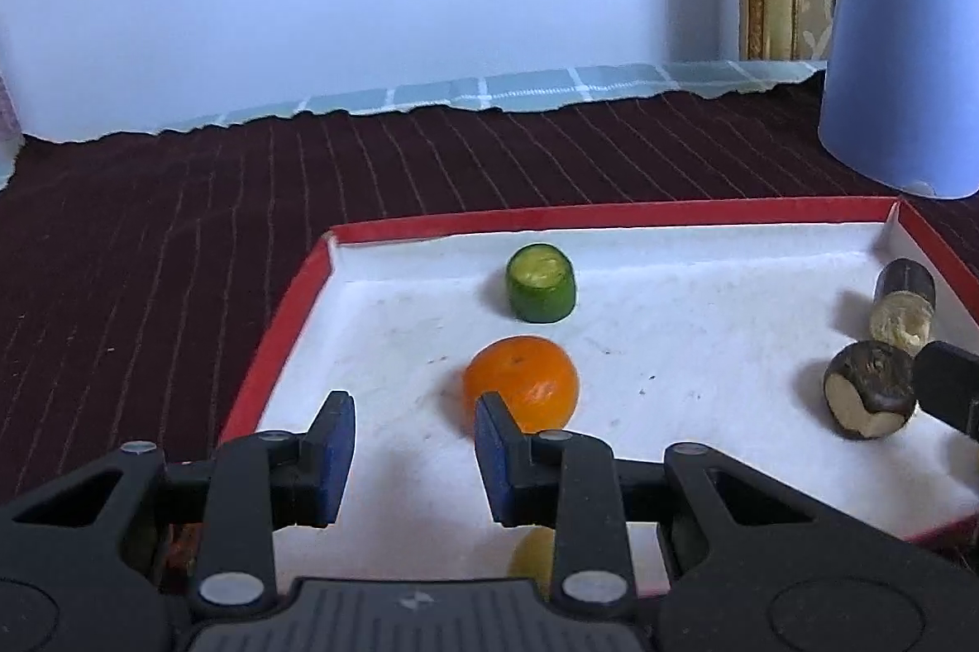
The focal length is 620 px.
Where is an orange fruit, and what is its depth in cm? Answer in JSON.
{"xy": [528, 370], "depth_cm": 21.7}
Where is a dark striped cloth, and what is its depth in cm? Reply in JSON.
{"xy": [106, 299], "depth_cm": 35.2}
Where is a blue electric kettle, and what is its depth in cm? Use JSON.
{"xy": [919, 87], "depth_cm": 29.7}
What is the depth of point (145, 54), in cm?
89.3
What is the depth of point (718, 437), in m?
0.209
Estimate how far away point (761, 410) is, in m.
0.215
